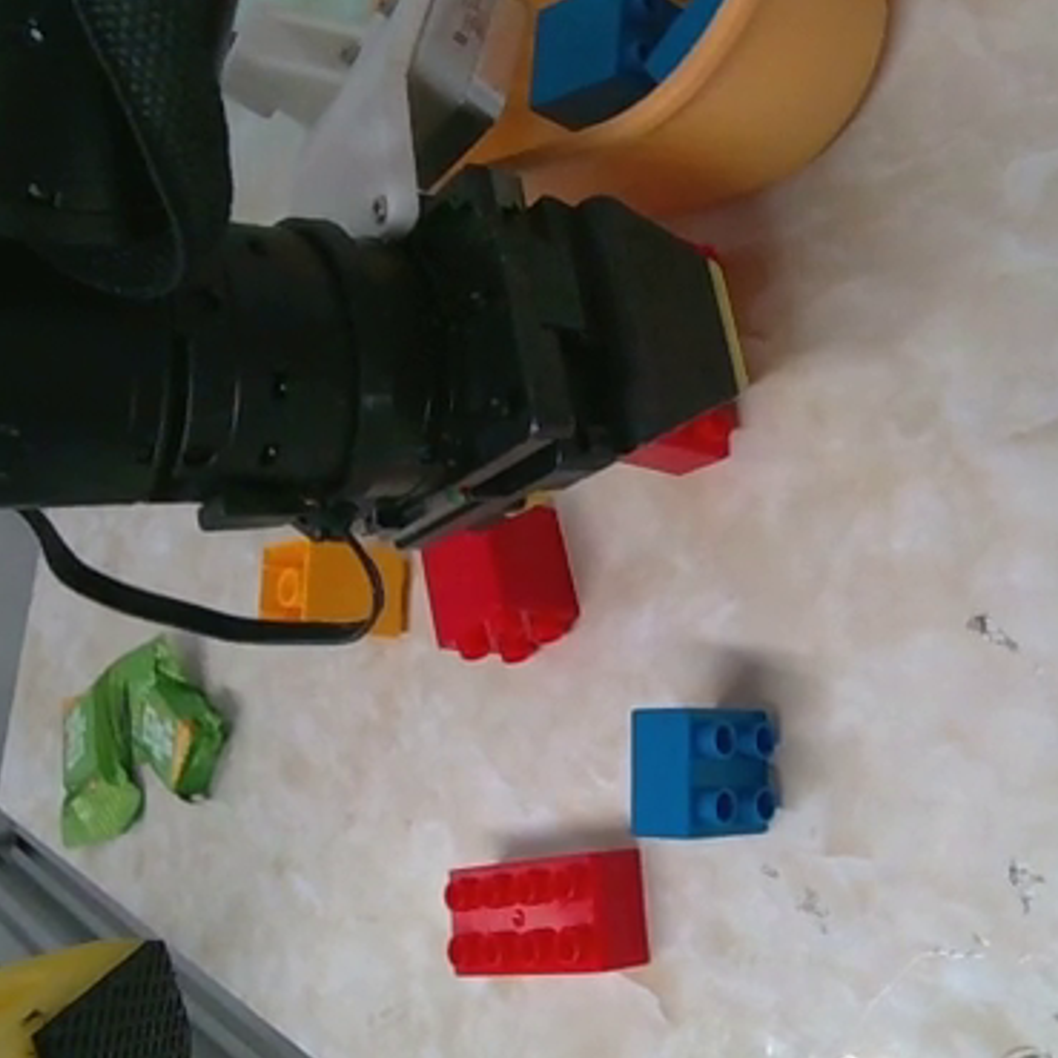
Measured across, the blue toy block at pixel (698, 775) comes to 3.5 cm.
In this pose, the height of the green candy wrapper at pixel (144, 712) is 2.1 cm.
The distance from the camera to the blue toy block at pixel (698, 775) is 27.2 cm.
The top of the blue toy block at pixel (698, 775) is 3.1 cm above the tabletop.
